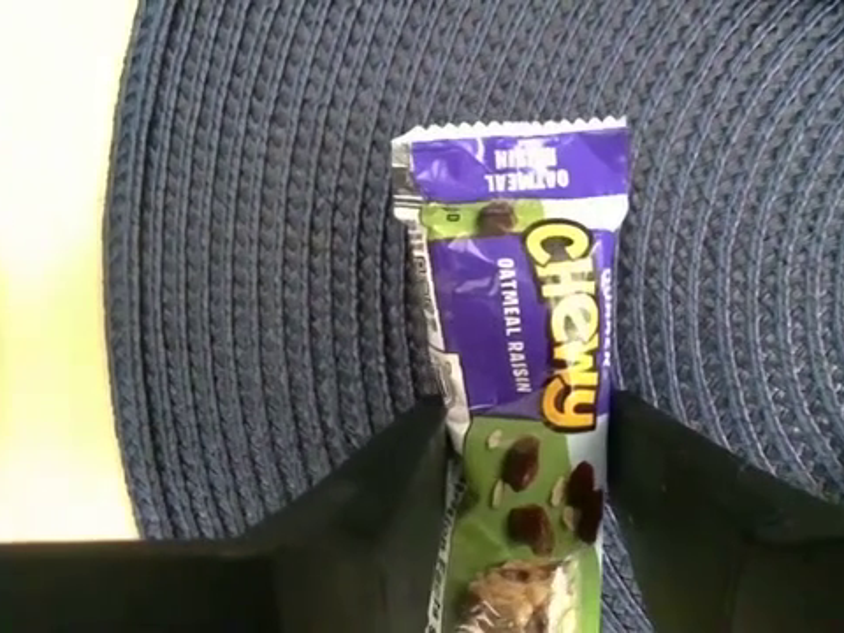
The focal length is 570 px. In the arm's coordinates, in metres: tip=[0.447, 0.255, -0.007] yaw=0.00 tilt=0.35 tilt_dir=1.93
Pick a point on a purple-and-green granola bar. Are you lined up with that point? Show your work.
Purple-and-green granola bar: pixel (519, 380)
Spot straight below the gripper: (522, 414)
Offset right in the image ≈ 0.000 m
Offset up in the image ≈ 0.010 m
Image right, in the arm's axes = (cos(yaw), sin(yaw)) = (cos(0.00), sin(0.00)) = (1.000, 0.000)
Image up, in the arm's axes = (-sin(yaw), cos(yaw)) = (0.000, 1.000)
Move = offset right × image right + offset up × image up = 0.000 × (1.000, 0.000) + 0.010 × (0.000, 1.000) = (0.000, 0.010) m
Target = tip + move = (0.447, 0.255) + (0.000, 0.010) = (0.447, 0.265) m
Length of the move = √(0.000² + 0.010²) = 0.010 m
Lined up (within 0.02 m)? 0.010 < 0.02, so yes
